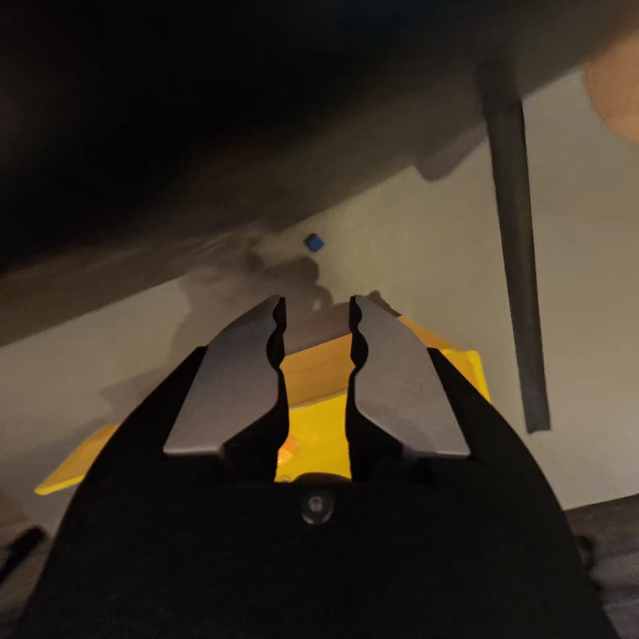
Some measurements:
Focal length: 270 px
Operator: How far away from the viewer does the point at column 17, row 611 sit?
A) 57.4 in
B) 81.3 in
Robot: A
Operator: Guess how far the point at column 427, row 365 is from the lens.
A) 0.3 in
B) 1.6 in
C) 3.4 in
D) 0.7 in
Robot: C
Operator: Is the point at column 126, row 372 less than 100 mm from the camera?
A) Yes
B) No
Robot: B
